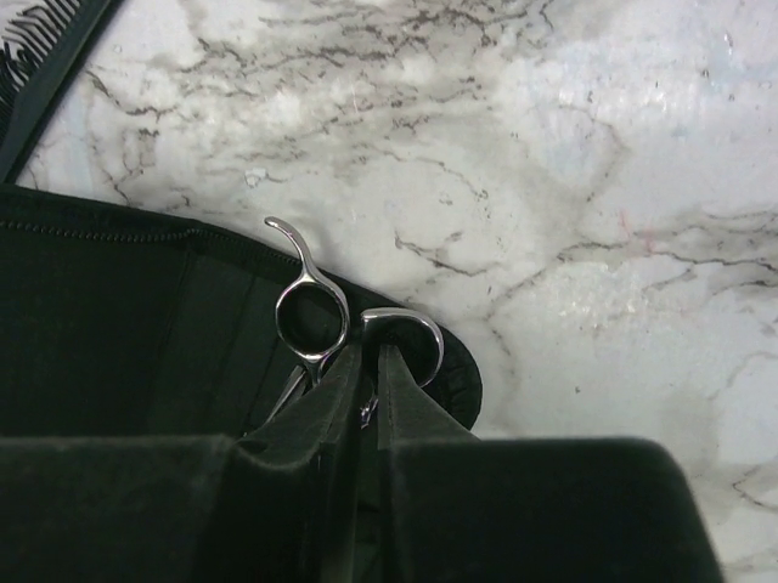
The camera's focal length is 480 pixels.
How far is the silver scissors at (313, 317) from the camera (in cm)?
15.8
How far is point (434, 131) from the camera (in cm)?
14.0
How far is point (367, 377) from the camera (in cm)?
15.3
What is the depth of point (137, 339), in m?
0.17
